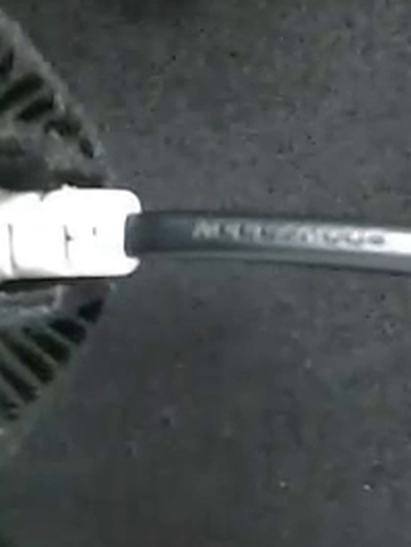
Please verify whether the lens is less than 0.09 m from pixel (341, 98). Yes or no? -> no
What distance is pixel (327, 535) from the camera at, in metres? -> About 0.158 m.
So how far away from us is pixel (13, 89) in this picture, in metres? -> Close to 0.107 m.
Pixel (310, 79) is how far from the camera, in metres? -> Depth: 0.162 m.
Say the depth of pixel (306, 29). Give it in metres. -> 0.162 m from the camera.
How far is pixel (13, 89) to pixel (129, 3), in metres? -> The distance is about 0.060 m.
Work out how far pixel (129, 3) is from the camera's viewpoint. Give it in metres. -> It's roughly 0.161 m from the lens.
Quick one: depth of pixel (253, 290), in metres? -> Estimated at 0.160 m.
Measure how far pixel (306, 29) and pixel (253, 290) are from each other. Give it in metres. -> My estimate is 0.046 m.
